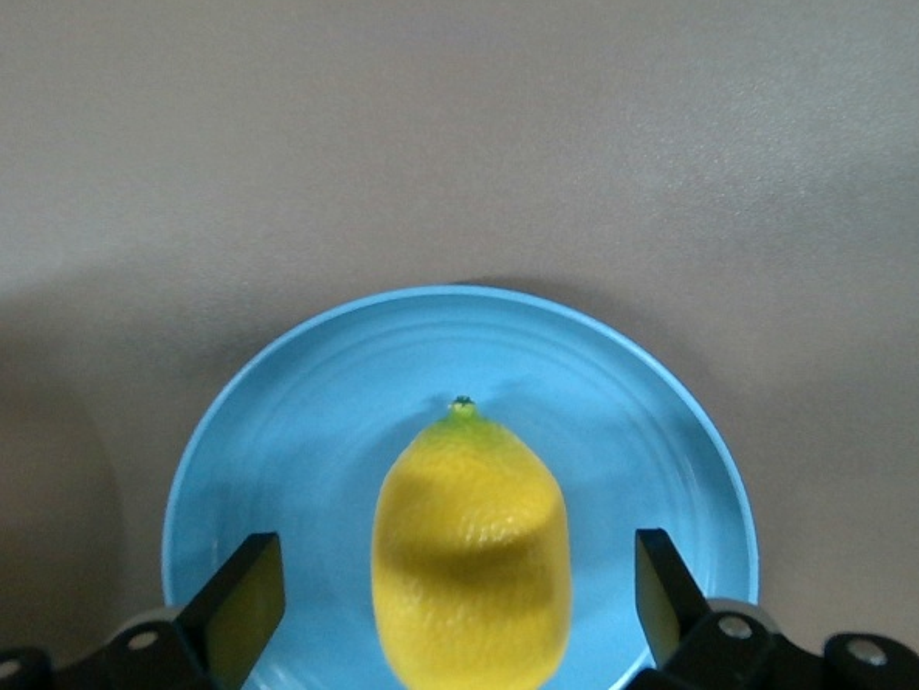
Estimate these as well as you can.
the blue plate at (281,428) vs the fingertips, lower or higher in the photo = Higher
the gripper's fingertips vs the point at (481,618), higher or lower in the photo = Higher
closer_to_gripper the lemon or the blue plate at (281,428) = The lemon
